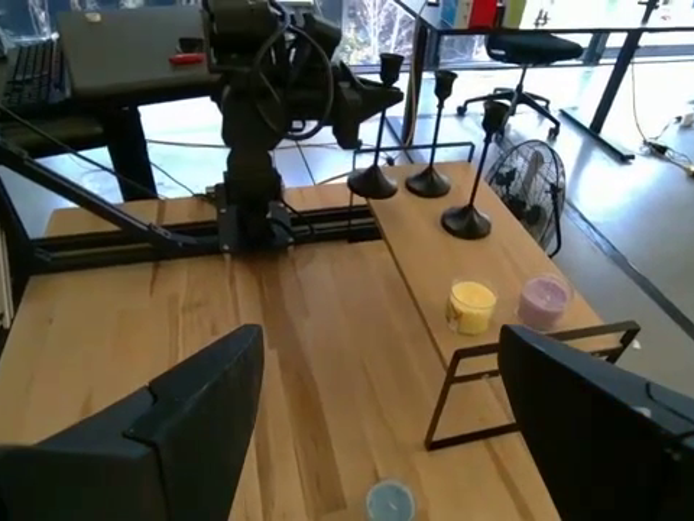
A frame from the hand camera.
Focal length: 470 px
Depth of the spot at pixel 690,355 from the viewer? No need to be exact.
1.8 metres
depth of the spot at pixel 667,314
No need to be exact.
2.0 metres
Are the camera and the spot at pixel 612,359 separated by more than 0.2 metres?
yes
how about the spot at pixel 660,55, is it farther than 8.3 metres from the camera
no
